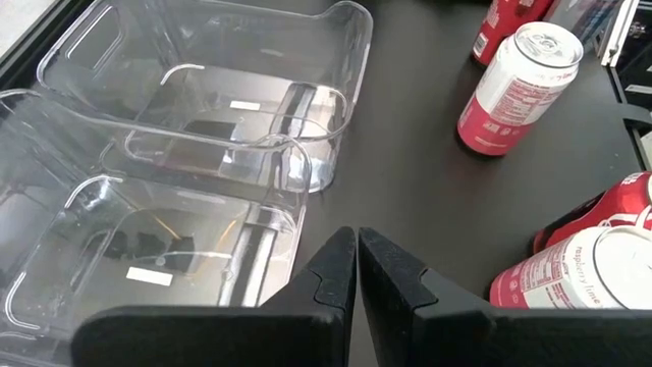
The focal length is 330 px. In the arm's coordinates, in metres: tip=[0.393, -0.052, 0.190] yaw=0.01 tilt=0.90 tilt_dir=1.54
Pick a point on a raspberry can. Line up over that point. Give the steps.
Raspberry can: pixel (531, 72)
Going straight down, the gripper lands at: (330, 331)
Gap right in the picture ≈ 0.158 m
Gap up in the picture ≈ 0.177 m
Picture right, in the arm's axes = (cos(yaw), sin(yaw)) = (cos(0.01), sin(0.01)) = (1.000, 0.010)
Picture up, in the arm's axes = (-sin(yaw), cos(yaw)) = (-0.010, 1.000)
Move = gap right * picture right + gap up * picture up = 0.158 * (1.000, 0.010) + 0.177 * (-0.010, 1.000) = (0.156, 0.179) m
Target = tip + move = (0.393, -0.052) + (0.156, 0.179) = (0.549, 0.127) m
Length of the move = sqrt(0.156^2 + 0.179^2) = 0.237 m
Lined up before moving (within 0.02 m)? 0.237 >= 0.02, so no
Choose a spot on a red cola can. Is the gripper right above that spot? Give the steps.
Red cola can: pixel (618, 208)
Going straight down, the gripper lands at: (330, 331)
Gap right in the picture ≈ 0.185 m
Gap up in the picture ≈ 0.060 m
Picture right, in the arm's axes = (cos(yaw), sin(yaw)) = (cos(0.01), sin(0.01)) = (1.000, 0.010)
Picture up, in the arm's axes = (-sin(yaw), cos(yaw)) = (-0.010, 1.000)
Move = gap right * picture right + gap up * picture up = 0.185 * (1.000, 0.010) + 0.060 * (-0.010, 1.000) = (0.184, 0.062) m
Target = tip + move = (0.393, -0.052) + (0.184, 0.062) = (0.577, 0.010) m
Length of the move = sqrt(0.184^2 + 0.062^2) = 0.194 m
Lined up (within 0.02 m)? 0.194 >= 0.02, so no
